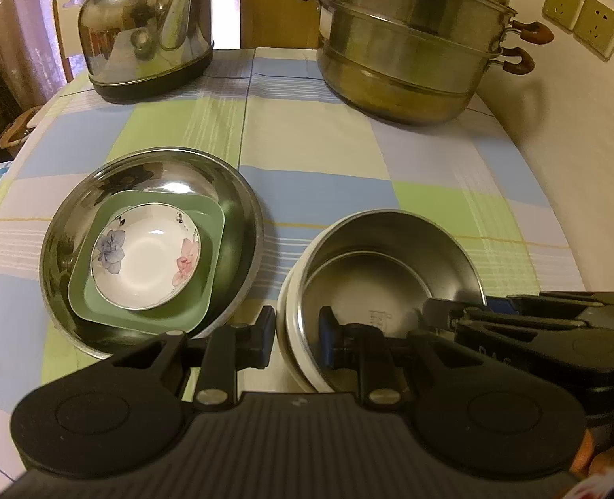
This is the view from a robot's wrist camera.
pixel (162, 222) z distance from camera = 9.5in
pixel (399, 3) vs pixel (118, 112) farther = pixel (118, 112)
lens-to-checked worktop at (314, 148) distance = 12.9in
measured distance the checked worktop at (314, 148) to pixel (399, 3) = 8.0in
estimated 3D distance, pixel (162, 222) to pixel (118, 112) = 9.8in
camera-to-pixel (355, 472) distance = 1.6in
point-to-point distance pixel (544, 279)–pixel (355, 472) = 14.3in
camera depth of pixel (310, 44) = 18.6in
